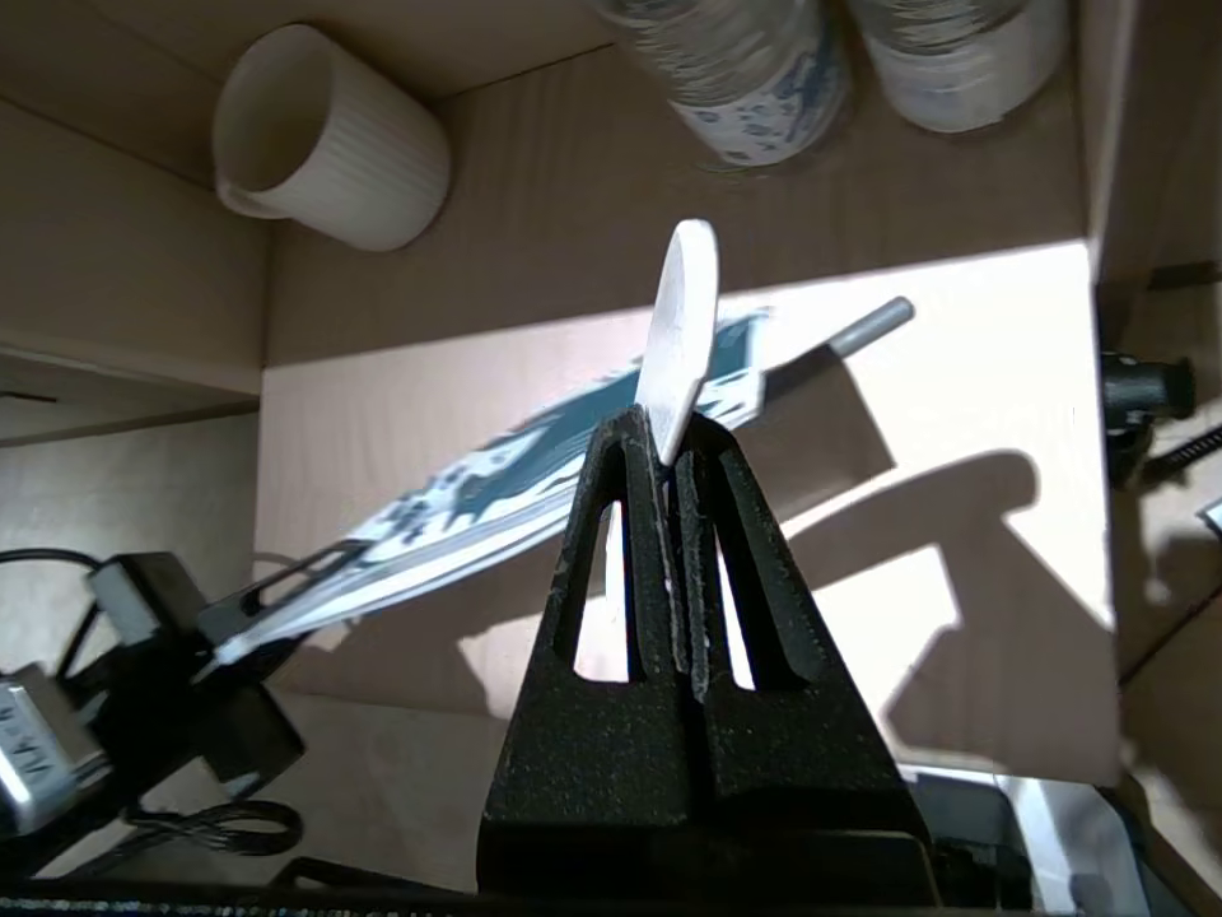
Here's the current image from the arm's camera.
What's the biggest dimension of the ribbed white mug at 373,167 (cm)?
About 13.6cm.
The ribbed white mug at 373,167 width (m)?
About 0.096m, judging by the image.
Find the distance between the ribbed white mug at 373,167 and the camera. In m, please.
0.456m from the camera.
